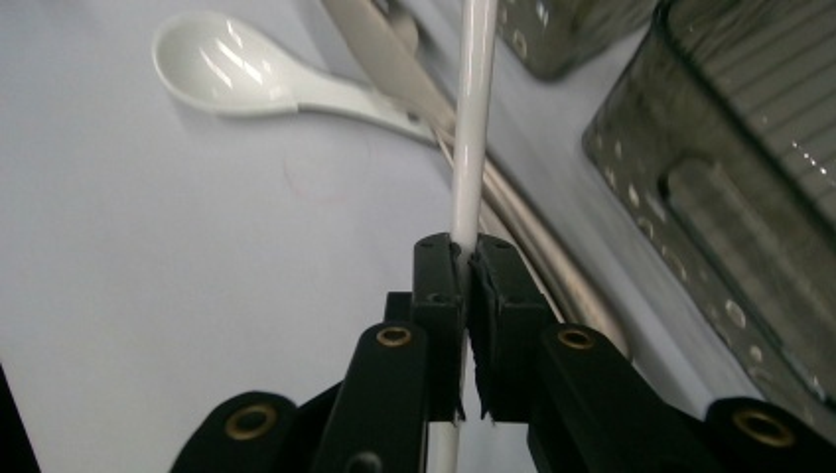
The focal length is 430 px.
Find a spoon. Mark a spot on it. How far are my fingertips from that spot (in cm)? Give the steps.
Where the fingertips would meet: at (451, 261), depth ~ 11.2 cm
Spoon: at (227, 71), depth ~ 20.0 cm
Forward = object depth - fingertip depth = 20.0 - 11.2 = 8.8 cm
Right of the fingertips ~ -9.8 cm
Down from the fingertips ~ -8.4 cm
Straight-line distance = sqrt(forward**2 + right**2 + down**2) = sqrt(8.8**2 + (-9.8)**2 + (-8.4)**2) = 15.6 cm
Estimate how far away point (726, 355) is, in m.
0.154
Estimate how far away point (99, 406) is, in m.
0.176
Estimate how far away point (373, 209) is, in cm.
17.9
